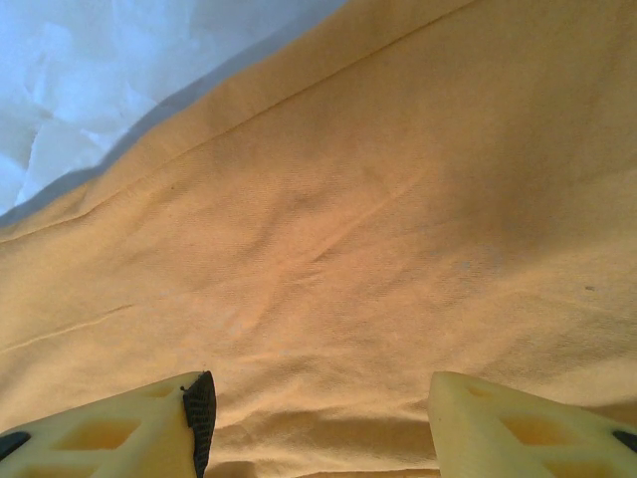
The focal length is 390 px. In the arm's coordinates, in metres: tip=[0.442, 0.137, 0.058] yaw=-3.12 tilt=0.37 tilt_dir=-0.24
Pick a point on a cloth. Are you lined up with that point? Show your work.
Cloth: at (348, 199)
Where the gripper would land: (367, 302)
Offset right in the image ≈ -0.007 m
Offset up in the image ≈ 0.036 m
Image right, in the arm's axes = (cos(yaw), sin(yaw)) = (cos(-3.12), sin(-3.12)) = (-1.000, -0.022)
Image up, in the arm's axes = (-sin(yaw), cos(yaw)) = (0.022, -1.000)
Move = offset right × image right + offset up × image up = -0.007 × (-1.000, -0.022) + 0.036 × (0.022, -1.000) = (0.008, -0.036) m
New position = tip + move = (0.442, 0.137) + (0.008, -0.036) = (0.450, 0.101) m
Length of the move = √(0.008² + (-0.036)²) = 0.037 m
Lined up (within 0.02 m)? 0.037 ≥ 0.02, so no
